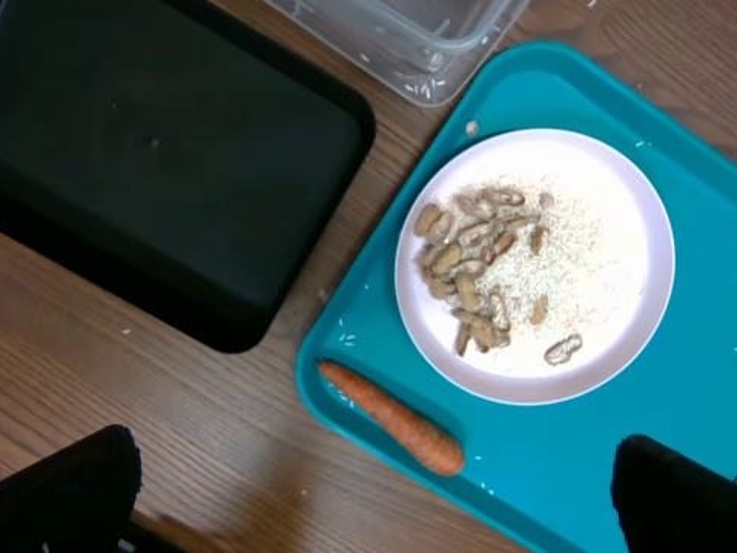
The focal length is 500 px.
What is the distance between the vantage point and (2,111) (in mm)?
341

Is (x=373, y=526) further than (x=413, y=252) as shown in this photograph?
Yes

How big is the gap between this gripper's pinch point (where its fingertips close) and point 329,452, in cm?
30.3

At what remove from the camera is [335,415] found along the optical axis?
0.363 m

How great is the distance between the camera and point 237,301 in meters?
0.359

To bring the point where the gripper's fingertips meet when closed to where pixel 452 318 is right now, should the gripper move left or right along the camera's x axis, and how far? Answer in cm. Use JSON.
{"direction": "right", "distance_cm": 5.8}

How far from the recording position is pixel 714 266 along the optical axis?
0.346 meters

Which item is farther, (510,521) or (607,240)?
(510,521)

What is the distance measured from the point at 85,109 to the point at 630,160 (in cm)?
37.2

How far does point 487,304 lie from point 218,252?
0.191 meters

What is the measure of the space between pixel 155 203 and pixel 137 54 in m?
0.098

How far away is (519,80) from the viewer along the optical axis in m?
0.328

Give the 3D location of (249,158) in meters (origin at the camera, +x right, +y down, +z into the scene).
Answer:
(-0.081, -0.080, 0.341)

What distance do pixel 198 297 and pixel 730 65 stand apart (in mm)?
396

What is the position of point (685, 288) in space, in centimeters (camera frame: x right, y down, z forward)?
(22.6, 0.8, 34.9)

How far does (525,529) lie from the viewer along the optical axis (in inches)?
14.96

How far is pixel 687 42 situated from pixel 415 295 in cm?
24.7

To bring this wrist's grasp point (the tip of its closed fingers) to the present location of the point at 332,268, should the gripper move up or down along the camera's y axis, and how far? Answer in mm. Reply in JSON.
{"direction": "up", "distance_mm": 40}

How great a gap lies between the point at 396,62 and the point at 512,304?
0.180 metres

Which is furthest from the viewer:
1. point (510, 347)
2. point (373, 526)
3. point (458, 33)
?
point (373, 526)

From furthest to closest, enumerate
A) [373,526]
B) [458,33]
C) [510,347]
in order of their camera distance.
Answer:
[373,526], [510,347], [458,33]

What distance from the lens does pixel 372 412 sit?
13.84 inches

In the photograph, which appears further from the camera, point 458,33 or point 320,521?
point 320,521

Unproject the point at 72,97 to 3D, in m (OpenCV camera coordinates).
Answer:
(-0.199, -0.120, 0.338)

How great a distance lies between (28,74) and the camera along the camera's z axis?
1.104 feet

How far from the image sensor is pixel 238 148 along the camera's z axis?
1.115 feet

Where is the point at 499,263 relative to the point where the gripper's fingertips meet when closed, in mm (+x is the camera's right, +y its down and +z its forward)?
(88, -43, 240)
